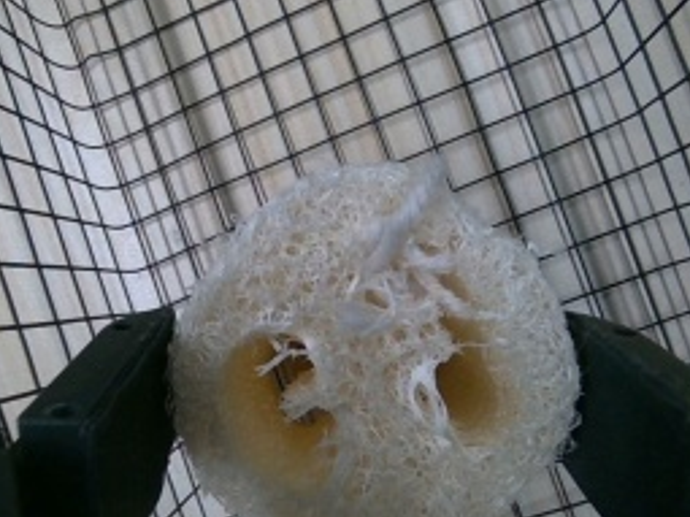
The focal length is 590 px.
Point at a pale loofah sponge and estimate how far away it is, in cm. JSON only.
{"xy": [374, 364], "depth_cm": 7.7}
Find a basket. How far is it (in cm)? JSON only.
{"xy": [642, 112], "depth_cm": 15.2}
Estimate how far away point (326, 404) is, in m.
0.08
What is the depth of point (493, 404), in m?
0.08
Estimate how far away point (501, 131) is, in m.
0.16
